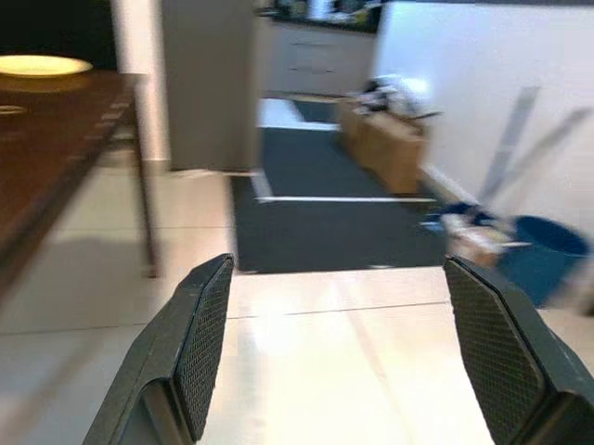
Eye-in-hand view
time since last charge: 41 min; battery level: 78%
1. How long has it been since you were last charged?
41 minutes.
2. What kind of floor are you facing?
A pale tiled floor.
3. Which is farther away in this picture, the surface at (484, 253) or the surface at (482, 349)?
That would be the surface at (484, 253).
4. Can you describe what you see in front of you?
I'm looking across a pale tiled floor, with my two dark gripper fingers in the foreground. A dark brown table with a yellow round item on it is on the left, and a blue bin and a brown box are near the white wall on the right. Dark mats with light edges lie on the floor further back, leading to some pale drawers.
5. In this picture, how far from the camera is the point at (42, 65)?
It's about 91.1 centimeters away.
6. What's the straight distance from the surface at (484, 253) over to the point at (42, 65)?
Roughly 149.1 centimeters.
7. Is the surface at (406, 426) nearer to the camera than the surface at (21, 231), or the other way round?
Closer: the surface at (21, 231)
